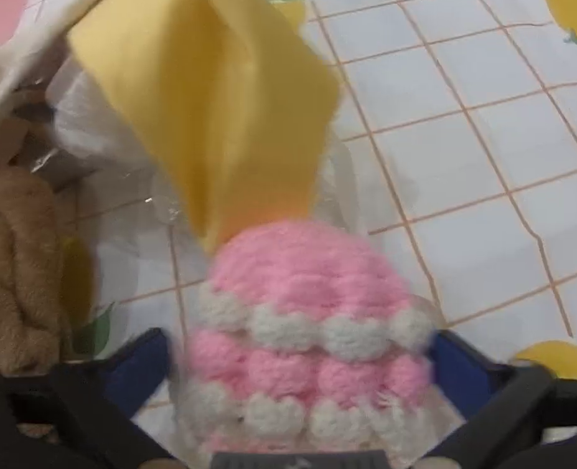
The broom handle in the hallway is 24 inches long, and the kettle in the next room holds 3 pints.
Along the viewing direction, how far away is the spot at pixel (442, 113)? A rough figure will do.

0.20 m

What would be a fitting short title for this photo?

Gripper Over Striped Fuzzy Fabric

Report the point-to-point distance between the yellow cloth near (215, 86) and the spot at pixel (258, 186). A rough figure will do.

0.03 m

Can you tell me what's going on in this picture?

A dark gripper reaches toward a puffy pink and white striped item beside a piece of yellow material, with a brown fuzzy thing at the left, all on a white surface with a grid of lines.

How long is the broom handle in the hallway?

The broom handle is 24 inches long.

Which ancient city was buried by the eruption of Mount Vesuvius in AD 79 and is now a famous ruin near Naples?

That city was Pompeii.

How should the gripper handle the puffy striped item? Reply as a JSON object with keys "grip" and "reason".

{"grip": "gentle squeeze from both sides", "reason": "it looks soft and has loose, fluffy fibres that could snag"}

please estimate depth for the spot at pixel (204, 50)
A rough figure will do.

0.11 m

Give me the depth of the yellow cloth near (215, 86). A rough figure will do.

0.12 m

